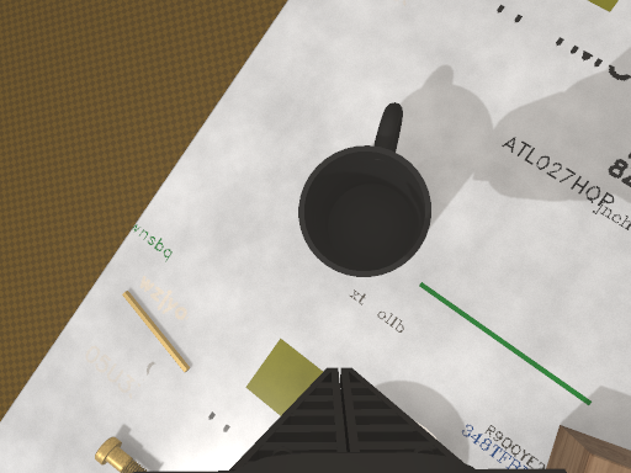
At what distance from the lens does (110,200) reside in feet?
3.677

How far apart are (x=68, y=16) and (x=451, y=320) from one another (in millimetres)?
1343

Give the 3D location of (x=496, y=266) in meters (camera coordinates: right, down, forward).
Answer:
(0.123, 0.021, 0.293)

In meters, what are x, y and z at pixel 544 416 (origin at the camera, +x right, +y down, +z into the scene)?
(0.150, 0.118, 0.282)

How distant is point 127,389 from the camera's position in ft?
1.088

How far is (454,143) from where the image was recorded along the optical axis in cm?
30.3

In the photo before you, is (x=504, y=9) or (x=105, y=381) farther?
(x=105, y=381)

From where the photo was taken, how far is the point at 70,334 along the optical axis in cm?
34.3

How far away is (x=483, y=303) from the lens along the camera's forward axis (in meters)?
0.293

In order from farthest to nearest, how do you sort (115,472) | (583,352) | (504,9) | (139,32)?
(139,32), (115,472), (504,9), (583,352)

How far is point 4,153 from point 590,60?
1376 mm

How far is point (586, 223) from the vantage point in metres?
0.285

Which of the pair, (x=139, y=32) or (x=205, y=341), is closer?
(x=205, y=341)

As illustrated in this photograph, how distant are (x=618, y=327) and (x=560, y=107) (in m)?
0.150

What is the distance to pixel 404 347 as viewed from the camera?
29.9cm

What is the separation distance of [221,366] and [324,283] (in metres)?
0.099

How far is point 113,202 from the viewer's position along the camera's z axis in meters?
1.119
